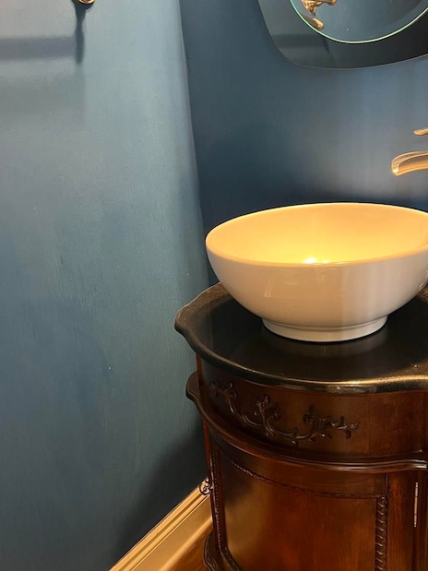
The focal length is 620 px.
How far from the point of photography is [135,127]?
1.31 m

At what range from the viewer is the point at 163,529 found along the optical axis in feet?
5.06

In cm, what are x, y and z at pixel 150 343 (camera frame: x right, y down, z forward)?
(-15, 13, 143)

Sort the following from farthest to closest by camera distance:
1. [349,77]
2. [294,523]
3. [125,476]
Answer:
1. [125,476]
2. [349,77]
3. [294,523]

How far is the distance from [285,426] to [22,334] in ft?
1.70

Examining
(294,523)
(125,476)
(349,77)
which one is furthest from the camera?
(125,476)

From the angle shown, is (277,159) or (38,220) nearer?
(38,220)

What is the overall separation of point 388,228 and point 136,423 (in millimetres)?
708

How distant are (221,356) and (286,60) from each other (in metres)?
0.66

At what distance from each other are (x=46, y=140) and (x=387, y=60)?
0.64 m

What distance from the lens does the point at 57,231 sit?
1.18 metres

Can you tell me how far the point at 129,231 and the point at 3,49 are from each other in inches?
17.1

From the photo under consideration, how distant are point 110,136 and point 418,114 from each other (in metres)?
0.59

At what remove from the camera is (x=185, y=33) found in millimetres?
1398

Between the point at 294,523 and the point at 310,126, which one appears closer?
the point at 294,523

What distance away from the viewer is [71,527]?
51.2 inches

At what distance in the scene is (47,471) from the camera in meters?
1.23

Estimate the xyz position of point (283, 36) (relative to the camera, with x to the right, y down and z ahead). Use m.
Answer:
(0.14, -0.49, 1.24)

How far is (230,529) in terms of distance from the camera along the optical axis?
1.18 m

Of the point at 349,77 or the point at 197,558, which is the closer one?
the point at 349,77

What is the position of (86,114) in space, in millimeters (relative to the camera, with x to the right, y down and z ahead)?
(-246, -329, 1202)

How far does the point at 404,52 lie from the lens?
1.12 metres

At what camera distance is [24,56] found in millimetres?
1080
